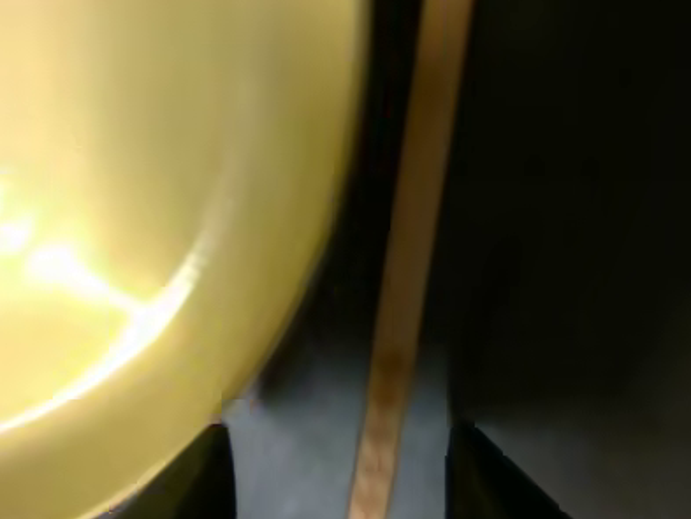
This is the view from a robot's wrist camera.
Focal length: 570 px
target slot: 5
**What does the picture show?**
A blurry close-up of a shiny yellowish round object beside a thin brown stick, with dark gripper fingers at the bottom edge and a dark background.

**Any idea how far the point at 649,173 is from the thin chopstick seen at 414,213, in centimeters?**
3.6 cm

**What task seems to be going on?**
The gripper seems to be reaching for or handling a thin stick.

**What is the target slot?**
The target slot is 5.

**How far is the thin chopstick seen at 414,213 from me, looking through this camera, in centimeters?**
9.3 cm

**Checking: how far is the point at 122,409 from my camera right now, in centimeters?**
9.8 cm

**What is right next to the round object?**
A thin brown stick

